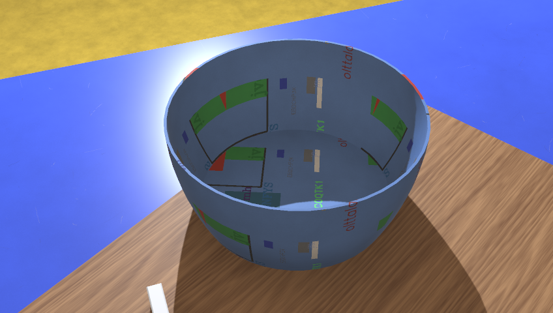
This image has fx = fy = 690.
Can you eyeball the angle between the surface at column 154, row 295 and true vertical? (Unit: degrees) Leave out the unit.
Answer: 90
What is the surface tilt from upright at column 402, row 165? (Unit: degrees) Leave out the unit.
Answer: 17
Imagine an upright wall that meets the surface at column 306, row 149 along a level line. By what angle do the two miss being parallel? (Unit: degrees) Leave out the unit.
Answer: 90
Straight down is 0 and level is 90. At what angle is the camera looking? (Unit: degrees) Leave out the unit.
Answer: 47
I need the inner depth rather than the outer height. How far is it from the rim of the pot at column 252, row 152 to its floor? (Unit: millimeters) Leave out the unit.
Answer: 78
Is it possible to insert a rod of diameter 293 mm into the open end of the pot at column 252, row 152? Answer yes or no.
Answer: No
